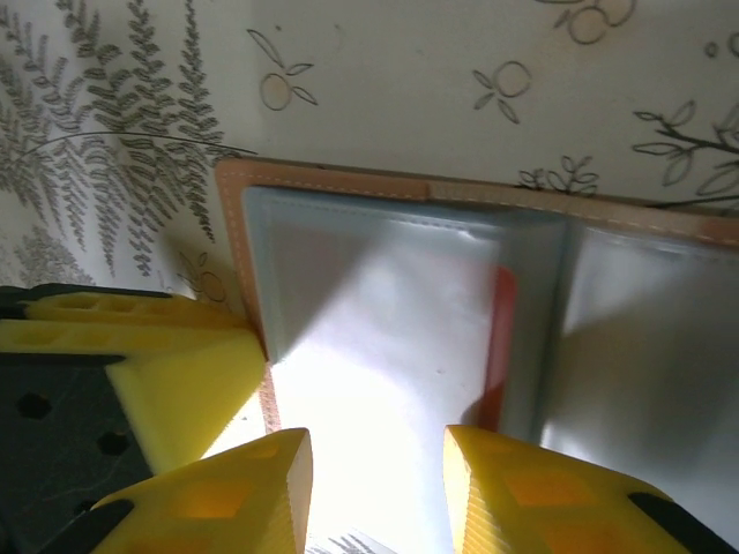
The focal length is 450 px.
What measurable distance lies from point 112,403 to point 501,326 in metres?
0.084

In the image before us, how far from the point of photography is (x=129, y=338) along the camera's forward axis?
110 millimetres

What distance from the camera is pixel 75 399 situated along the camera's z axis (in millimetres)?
96

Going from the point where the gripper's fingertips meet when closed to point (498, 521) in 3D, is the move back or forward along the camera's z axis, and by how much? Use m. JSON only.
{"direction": "back", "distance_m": 0.035}

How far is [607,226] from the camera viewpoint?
0.074m

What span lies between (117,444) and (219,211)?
0.207 ft

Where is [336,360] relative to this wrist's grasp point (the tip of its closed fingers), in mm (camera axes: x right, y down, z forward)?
(-10, -15, 15)

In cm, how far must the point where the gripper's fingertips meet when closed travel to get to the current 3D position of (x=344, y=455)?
3.3

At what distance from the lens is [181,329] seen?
119 mm

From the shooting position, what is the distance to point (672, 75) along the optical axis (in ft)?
0.207

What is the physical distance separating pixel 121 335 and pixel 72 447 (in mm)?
27

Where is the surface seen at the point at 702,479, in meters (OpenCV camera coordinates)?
(0.060, 0.037, 0.081)

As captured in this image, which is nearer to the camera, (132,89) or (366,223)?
(366,223)

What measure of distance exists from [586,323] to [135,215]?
0.138 m

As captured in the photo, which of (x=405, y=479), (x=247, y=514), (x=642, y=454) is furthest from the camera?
(x=405, y=479)

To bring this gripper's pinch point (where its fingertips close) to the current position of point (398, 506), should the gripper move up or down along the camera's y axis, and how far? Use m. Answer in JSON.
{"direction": "down", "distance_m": 0.025}

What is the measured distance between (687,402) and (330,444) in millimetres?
84

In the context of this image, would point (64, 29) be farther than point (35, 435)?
Yes

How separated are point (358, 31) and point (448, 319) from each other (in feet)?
0.186

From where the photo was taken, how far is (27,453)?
0.096 m

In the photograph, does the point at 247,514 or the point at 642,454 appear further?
the point at 642,454

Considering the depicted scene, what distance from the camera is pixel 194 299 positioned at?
0.146 meters

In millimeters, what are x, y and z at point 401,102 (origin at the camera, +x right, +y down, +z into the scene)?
(5, -33, 86)

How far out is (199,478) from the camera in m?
0.070

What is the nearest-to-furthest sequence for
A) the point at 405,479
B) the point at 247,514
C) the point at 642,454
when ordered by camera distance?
the point at 247,514 < the point at 642,454 < the point at 405,479

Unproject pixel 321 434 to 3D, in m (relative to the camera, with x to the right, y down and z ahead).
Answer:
(-0.014, 0.043, 0.124)

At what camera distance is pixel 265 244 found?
0.350 ft
